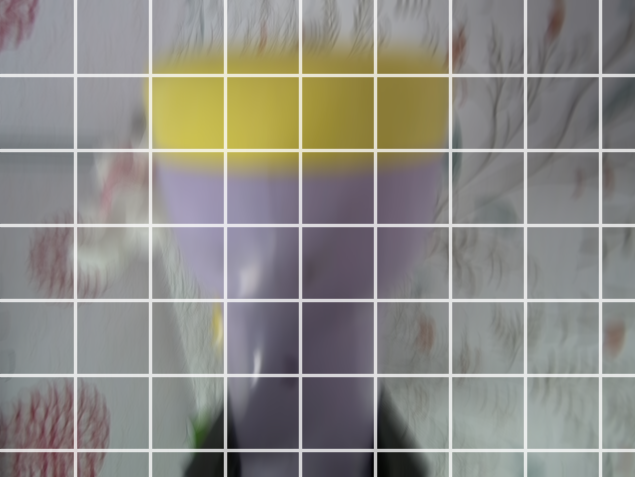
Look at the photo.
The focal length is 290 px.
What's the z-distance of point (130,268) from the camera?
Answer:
About 73.8cm from the camera.
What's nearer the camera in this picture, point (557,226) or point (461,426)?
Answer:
Pretty sure it's point (557,226).
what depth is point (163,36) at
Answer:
50.1cm, roughly.
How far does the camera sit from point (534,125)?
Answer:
It's roughly 16.5cm from the lens.
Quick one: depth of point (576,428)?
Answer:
It's roughly 17.1cm from the lens.
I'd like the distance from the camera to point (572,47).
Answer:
About 15.0cm.
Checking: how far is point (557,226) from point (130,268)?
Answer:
~84.8cm
